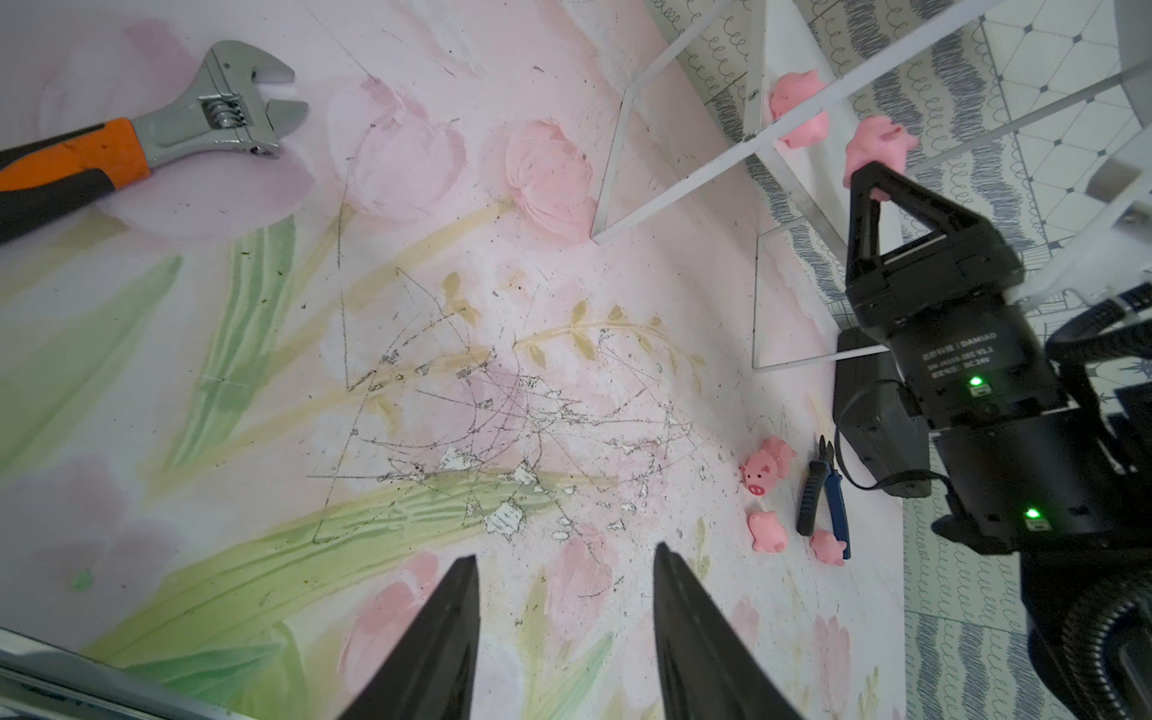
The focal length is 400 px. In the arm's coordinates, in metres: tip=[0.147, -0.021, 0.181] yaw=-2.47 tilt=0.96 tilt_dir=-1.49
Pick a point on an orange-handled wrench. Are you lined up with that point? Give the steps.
Orange-handled wrench: at (206, 119)
Spot straight below the gripper: (373, 520)
Error right in the picture ≈ -0.105 m
Error up in the picture ≈ 0.187 m
Picture right, in the arm's axes = (cos(yaw), sin(yaw)) = (cos(-2.47), sin(-2.47)) = (-0.783, -0.622)
Picture up, in the arm's axes = (-sin(yaw), cos(yaw)) = (0.622, -0.783)
Move = error right × picture right + error up × picture up = -0.105 × (-0.783, -0.622) + 0.187 × (0.622, -0.783) = (0.199, -0.081) m
Goal = tip + move = (0.147, -0.021) + (0.199, -0.081) = (0.346, -0.102) m
Length of the move = √(0.199² + (-0.081)²) = 0.215 m
Lined up (within 0.02 m)? 0.215 ≥ 0.02, so no
